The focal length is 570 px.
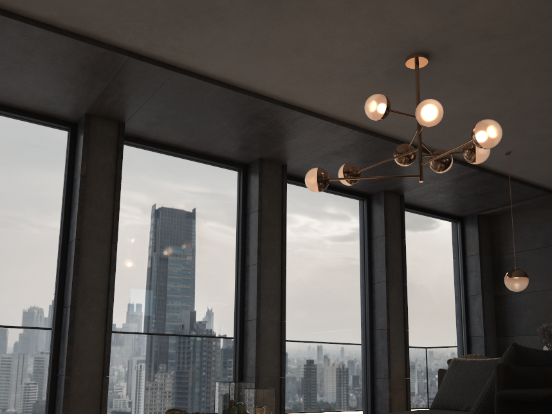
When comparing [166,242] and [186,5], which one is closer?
[186,5]

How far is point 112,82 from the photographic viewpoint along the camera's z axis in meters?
4.87

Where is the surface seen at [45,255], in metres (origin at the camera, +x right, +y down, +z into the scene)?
(-2.11, 0.44, 5.18)

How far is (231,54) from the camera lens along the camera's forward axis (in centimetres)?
453

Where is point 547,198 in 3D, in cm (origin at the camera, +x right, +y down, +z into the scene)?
(365, -11, 770)

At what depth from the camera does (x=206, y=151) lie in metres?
6.27

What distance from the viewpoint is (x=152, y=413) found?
17.5 ft

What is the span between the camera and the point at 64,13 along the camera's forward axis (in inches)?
160

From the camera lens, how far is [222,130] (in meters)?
5.74

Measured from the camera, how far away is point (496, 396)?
2.31 m

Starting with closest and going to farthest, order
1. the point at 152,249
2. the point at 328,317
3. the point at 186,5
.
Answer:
the point at 186,5
the point at 152,249
the point at 328,317

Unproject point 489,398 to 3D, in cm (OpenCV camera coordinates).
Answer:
(101, 90, 259)

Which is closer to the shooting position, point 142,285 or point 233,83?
point 233,83

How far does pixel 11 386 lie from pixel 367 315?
422 centimetres

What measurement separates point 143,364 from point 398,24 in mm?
3765

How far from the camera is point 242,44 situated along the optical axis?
4.41 m

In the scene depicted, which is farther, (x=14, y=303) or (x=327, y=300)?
(x=327, y=300)

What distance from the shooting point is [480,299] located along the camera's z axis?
812cm

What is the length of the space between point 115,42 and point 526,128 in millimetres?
3936

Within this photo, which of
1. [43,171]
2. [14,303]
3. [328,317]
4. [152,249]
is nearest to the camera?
[14,303]

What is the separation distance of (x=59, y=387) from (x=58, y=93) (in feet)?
8.39

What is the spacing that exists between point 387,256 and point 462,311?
1907mm

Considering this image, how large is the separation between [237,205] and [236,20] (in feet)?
8.81
